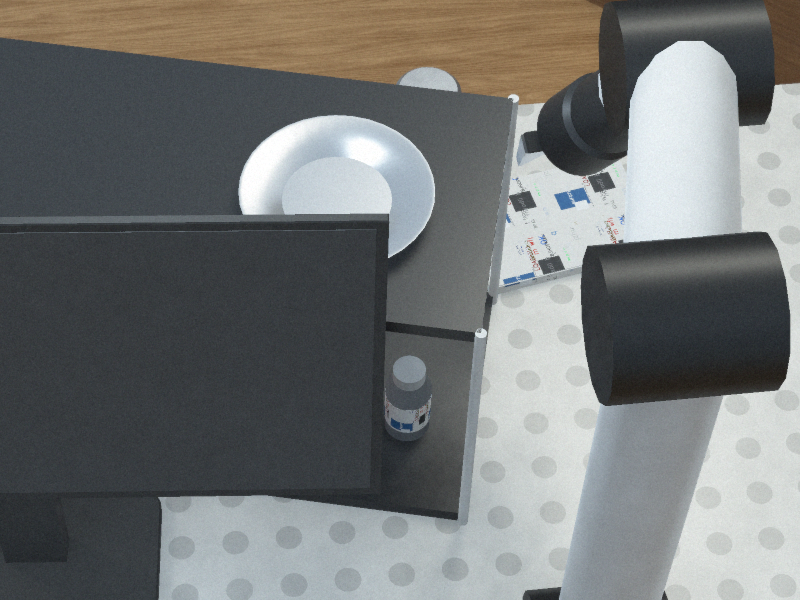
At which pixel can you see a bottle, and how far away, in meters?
[407, 399], 1.918 meters

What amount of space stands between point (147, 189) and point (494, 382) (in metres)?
0.434

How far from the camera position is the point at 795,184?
2180 mm

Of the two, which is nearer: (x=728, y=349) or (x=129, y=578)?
(x=728, y=349)

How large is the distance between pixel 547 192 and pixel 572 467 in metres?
0.319

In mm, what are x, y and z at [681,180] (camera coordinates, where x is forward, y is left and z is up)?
(1403, -187, 79)

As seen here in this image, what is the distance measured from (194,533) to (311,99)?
1.356 feet

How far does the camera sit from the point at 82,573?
74.29 inches

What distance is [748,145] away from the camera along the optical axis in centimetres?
220.9

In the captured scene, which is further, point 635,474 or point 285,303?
point 285,303

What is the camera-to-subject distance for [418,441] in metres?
1.972

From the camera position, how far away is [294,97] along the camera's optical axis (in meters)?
1.832

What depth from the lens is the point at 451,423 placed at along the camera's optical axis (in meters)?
1.984

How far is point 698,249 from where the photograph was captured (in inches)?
51.92

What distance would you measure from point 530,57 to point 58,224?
1.967m

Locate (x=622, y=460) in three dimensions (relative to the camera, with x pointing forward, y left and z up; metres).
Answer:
(1.439, -0.152, -0.110)

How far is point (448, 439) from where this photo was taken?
1974mm
